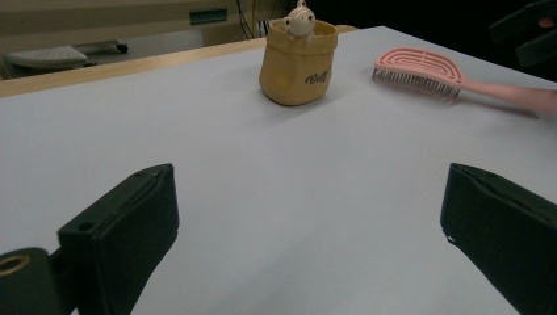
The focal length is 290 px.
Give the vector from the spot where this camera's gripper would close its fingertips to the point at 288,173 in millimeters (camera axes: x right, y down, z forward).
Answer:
(-2, 6, 126)

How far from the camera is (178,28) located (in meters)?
1.40

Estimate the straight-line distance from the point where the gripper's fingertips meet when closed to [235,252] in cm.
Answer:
9.1

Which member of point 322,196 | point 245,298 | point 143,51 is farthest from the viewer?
point 143,51

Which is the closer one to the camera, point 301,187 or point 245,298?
point 245,298

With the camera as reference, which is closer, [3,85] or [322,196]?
[322,196]

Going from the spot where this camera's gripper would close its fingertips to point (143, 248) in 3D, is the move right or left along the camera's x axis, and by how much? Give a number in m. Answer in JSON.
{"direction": "left", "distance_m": 0.043}

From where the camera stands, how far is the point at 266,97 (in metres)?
0.34

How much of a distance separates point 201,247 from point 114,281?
12.3cm

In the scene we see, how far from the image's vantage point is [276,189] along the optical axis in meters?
0.23

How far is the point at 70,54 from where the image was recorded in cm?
154.2

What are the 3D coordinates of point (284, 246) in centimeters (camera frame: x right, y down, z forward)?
(0.4, 5.8, 18.5)

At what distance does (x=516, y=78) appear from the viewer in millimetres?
466

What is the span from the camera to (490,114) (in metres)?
0.36

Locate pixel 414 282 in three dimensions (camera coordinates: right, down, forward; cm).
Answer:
(8.3, 7.7, 17.3)

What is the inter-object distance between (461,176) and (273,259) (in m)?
0.12

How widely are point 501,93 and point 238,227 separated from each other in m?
0.38

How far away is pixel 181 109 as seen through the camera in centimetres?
30.3

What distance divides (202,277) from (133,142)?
0.489 ft

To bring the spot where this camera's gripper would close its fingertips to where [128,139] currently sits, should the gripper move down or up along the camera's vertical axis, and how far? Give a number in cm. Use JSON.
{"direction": "up", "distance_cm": 2.4}

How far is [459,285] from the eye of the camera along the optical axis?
17.4 centimetres

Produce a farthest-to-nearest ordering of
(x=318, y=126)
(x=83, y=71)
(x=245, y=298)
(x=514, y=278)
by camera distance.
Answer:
(x=83, y=71) → (x=318, y=126) → (x=245, y=298) → (x=514, y=278)

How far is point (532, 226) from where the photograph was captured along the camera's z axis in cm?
6.4

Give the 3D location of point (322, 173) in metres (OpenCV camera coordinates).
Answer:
(0.037, 0.014, 0.243)

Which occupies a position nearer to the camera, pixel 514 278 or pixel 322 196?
pixel 514 278

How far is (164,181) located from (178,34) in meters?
2.47

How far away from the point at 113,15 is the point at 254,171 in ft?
4.34
